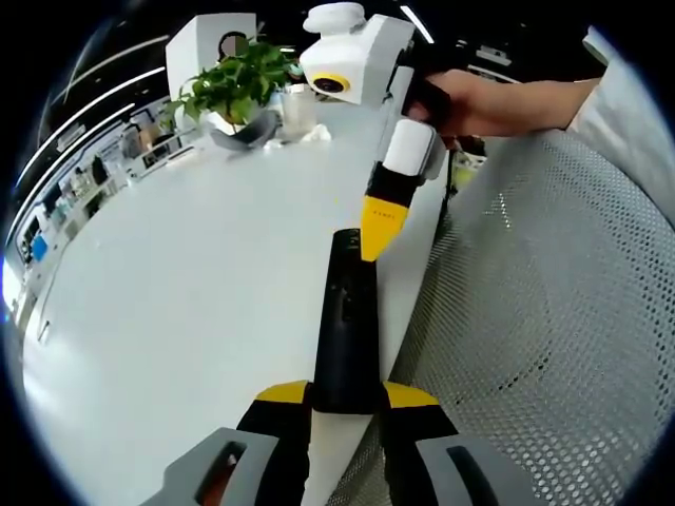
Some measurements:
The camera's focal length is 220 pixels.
The real width of the long black remote control @ (343,306) is roughly 3.6 cm.
The straight-line distance between the white table @ (190,274) and the long black remote control @ (343,306) is 16.9 cm.
Of the white table @ (190,274) and the cup @ (299,109), the more distant from the viewpoint is the cup.
